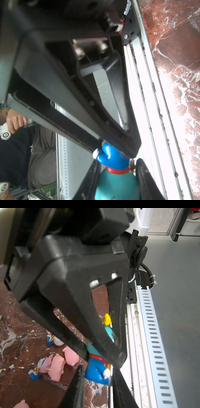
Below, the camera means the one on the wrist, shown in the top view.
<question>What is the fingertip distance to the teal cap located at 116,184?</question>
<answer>Roughly 2.2 cm.</answer>
